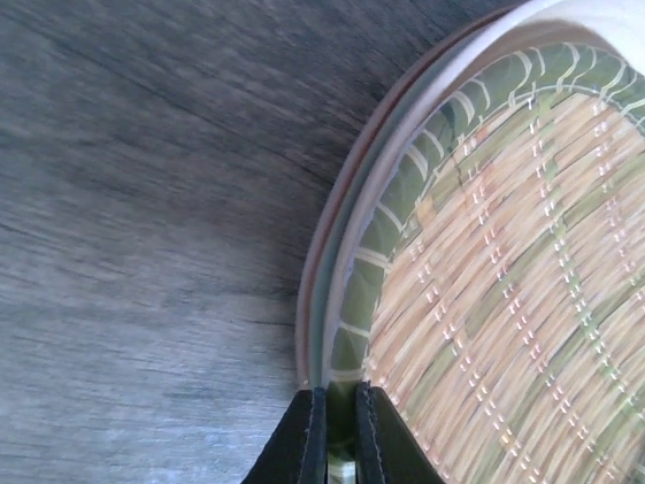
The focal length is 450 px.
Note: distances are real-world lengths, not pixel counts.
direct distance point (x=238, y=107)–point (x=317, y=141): 25 mm
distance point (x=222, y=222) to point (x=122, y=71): 44 mm
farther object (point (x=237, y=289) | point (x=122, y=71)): Point (x=237, y=289)
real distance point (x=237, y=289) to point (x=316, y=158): 45 mm
